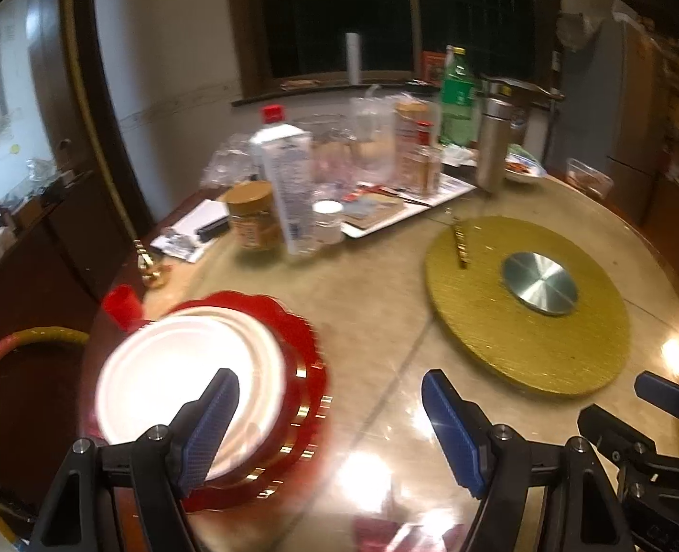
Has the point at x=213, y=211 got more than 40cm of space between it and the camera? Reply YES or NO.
YES
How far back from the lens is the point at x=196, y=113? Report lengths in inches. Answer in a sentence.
In camera coordinates, the point at x=196, y=113 has a depth of 51in.
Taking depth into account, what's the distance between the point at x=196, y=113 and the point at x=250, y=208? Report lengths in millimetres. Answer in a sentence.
The point at x=196, y=113 and the point at x=250, y=208 are 1404mm apart.
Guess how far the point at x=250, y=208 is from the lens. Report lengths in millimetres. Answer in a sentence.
The point at x=250, y=208 appears at a camera distance of 355mm.
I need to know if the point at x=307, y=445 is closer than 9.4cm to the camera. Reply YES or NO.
NO
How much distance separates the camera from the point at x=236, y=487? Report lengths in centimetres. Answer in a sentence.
The range from the camera to the point at x=236, y=487 is 14cm.
